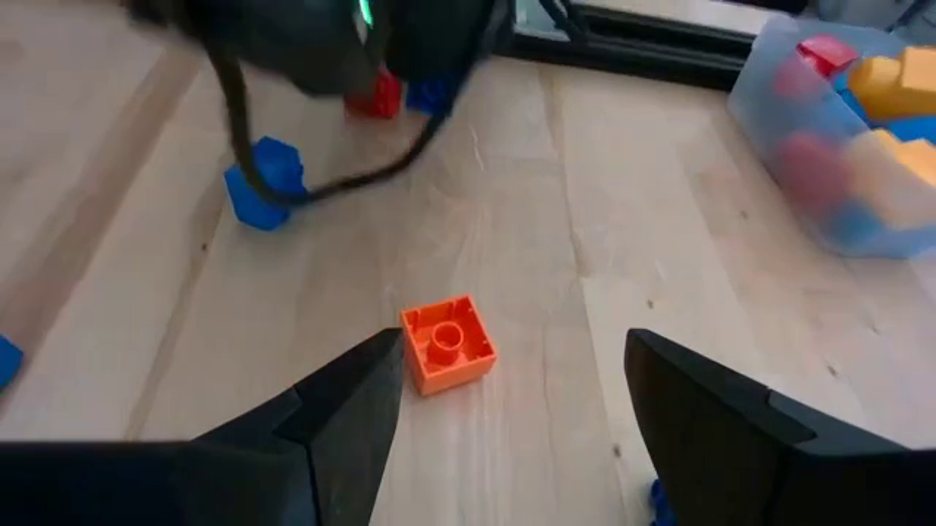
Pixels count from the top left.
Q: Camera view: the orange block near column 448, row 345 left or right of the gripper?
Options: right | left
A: left
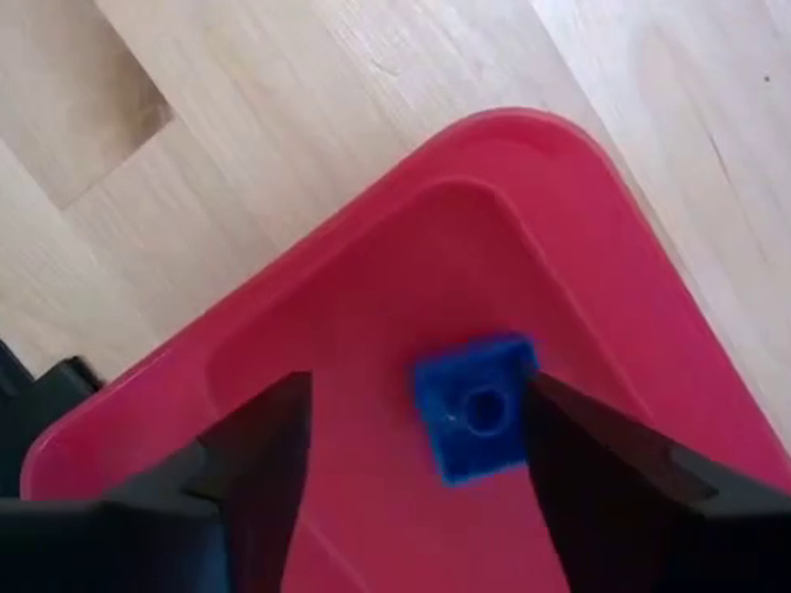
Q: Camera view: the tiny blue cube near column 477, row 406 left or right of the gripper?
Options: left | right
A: right
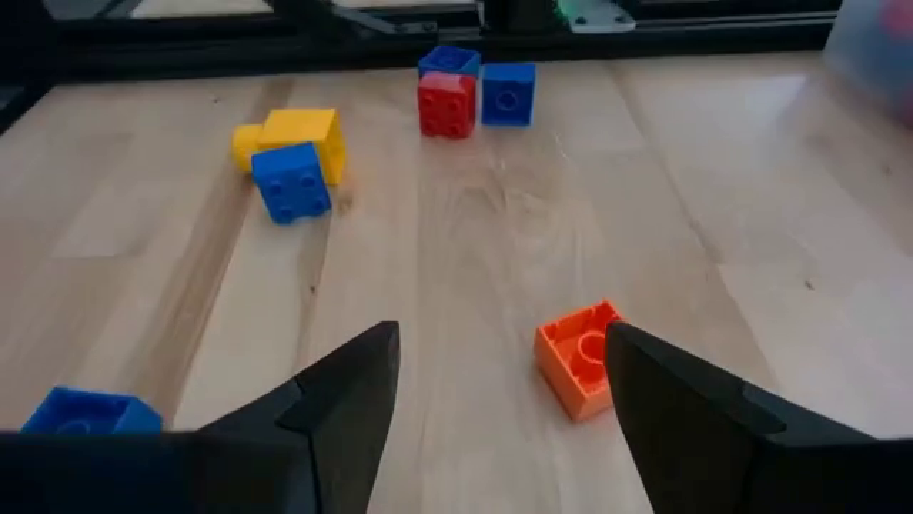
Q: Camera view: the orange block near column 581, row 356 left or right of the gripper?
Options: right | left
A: right
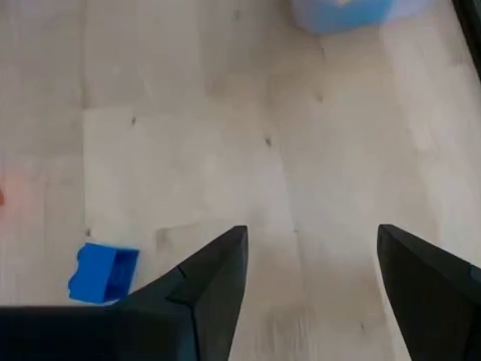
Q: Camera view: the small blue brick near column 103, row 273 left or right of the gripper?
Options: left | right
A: left
